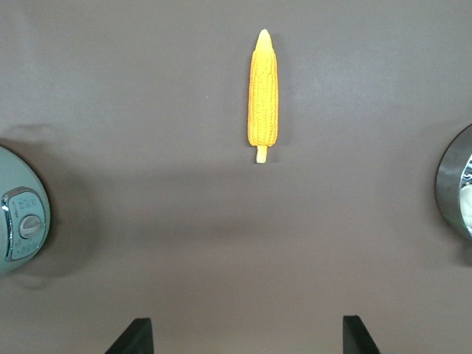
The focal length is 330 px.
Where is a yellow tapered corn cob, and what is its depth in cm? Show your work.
Pixel: (263, 101)
Opposite edges: (262, 30), (262, 163)
Span in the image = 163 - 30 = 133 px
Physical span: about 20.8 cm
Distance = focal length * physical span / span in the image = 330 * 20.8 / 133 = 51.6 cm
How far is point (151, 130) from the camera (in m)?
0.57
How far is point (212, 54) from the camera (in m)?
0.54
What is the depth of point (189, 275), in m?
0.63
